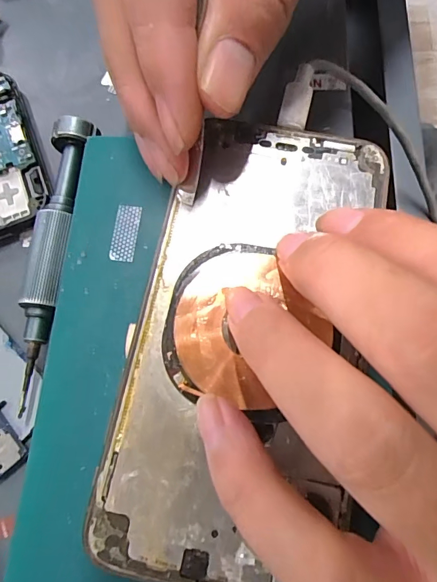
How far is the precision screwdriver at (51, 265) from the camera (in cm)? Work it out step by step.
Edges: (87, 120), (18, 417)
True size parallel to the image plane ≈ 10.9 cm
Apparent size = √((87 − 18)² + (417 − 120)²) = 305 px
Focal length ≈ 410 px
Distance = focal length × true size ÷ apparent size = 410 × 10.9 ÷ 305 = 14.7 cm
